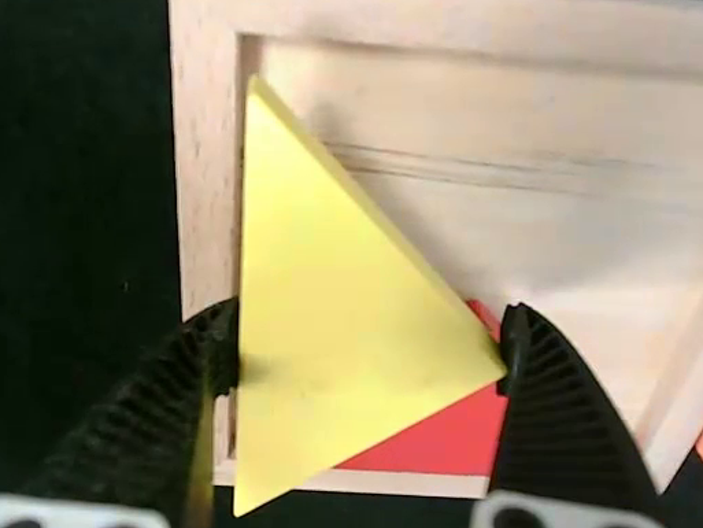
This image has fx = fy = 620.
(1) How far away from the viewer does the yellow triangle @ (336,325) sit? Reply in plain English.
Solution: Around 115 millimeters.
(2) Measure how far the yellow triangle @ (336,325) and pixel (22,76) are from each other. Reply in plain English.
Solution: Just about 74 millimeters.
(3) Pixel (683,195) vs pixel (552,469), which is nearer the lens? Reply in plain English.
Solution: Pixel (552,469), it seems.
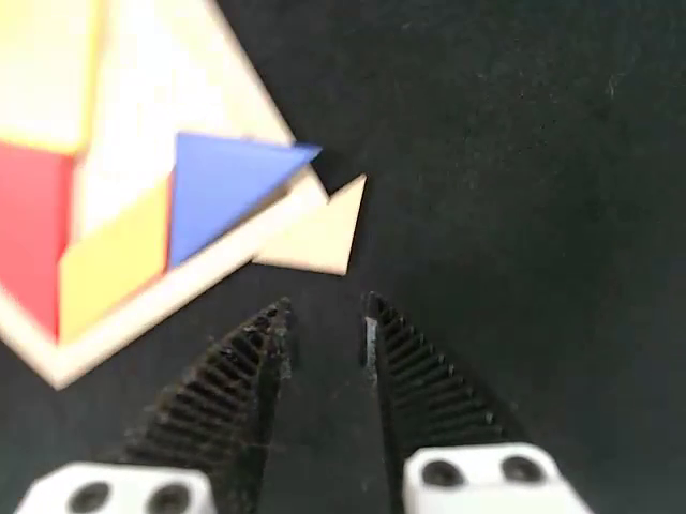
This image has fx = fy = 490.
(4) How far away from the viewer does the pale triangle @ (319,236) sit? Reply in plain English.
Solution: Around 180 millimeters.
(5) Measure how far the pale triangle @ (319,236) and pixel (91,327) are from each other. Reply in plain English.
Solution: Just about 89 millimeters.
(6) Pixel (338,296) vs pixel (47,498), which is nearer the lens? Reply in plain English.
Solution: Pixel (47,498), it seems.
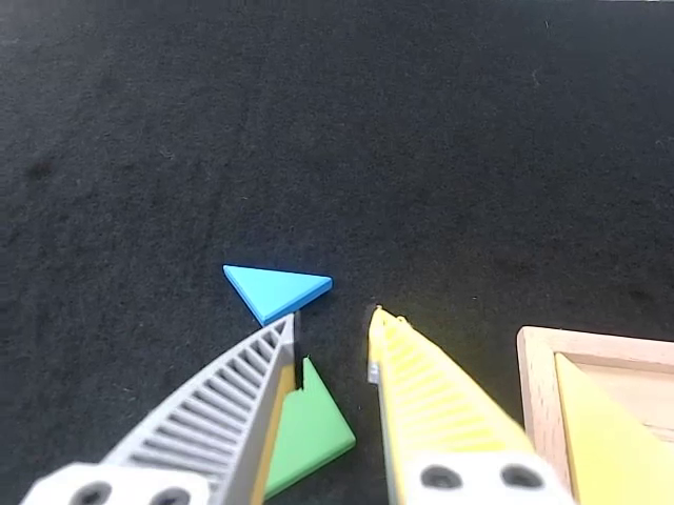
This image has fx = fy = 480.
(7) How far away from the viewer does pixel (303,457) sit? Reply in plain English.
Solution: Around 137 millimeters.
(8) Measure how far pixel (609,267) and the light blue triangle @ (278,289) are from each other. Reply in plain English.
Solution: Just about 126 millimeters.
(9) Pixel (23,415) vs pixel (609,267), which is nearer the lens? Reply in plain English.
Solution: Pixel (23,415), it seems.
